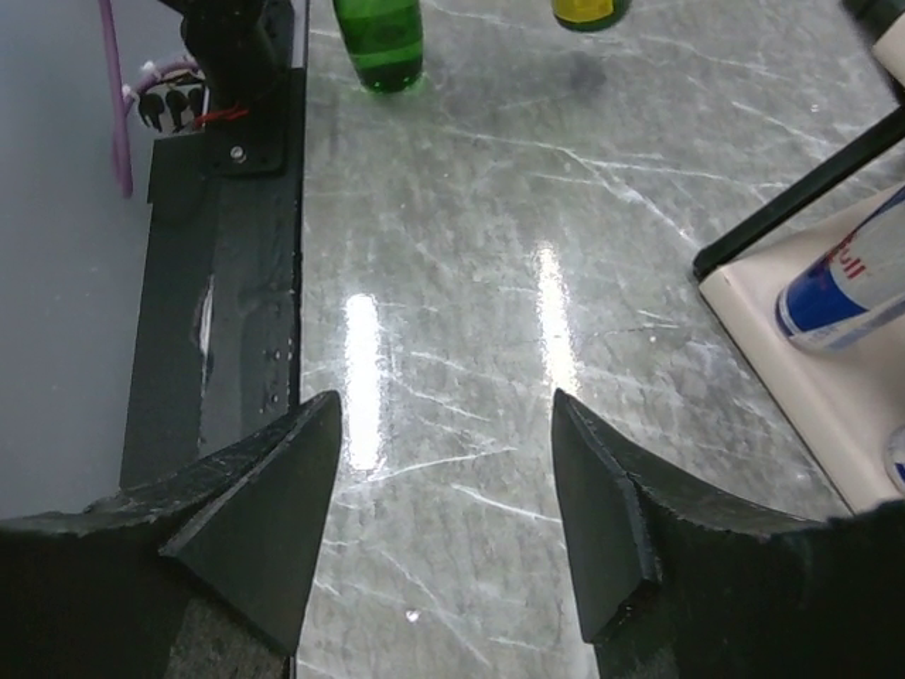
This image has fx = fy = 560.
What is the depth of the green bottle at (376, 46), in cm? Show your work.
True size ~ 6.3 cm
Edge pixels: (345, 46), (422, 46)
Size in the image = 422 - 345 = 77 px
Depth = focal length * true size / size in the image = 560 * 6.3 / 77 = 45.8 cm
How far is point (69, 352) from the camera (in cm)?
41.3
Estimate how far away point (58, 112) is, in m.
0.49
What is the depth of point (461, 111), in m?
0.48
